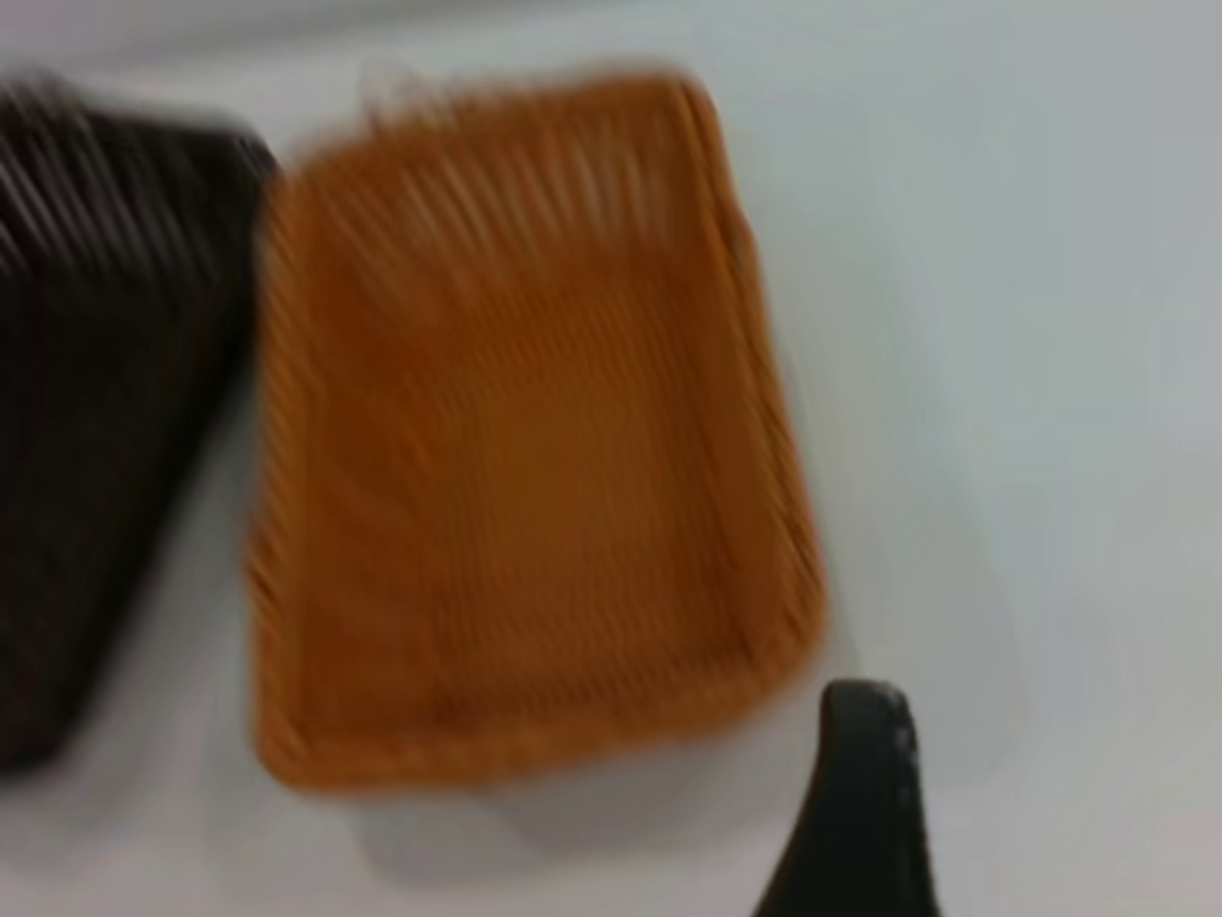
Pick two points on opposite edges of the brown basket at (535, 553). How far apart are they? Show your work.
Actual size ≈ 19.2 cm
Edge pixels: (265, 466), (779, 398)
Apparent size = √((779 - 265)² + (466 - 398)²) = 518 px
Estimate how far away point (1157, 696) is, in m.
0.498
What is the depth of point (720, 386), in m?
0.566
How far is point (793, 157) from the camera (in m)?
0.666
